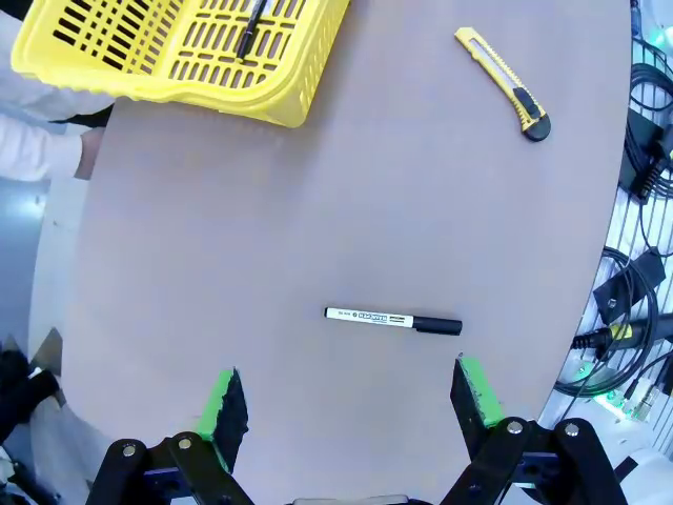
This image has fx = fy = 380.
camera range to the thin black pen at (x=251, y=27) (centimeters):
35.2
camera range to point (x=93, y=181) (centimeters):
39.5
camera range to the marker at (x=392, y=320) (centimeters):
37.0
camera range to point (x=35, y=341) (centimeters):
142.3
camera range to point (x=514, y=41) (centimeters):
34.2
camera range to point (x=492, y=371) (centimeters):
36.9
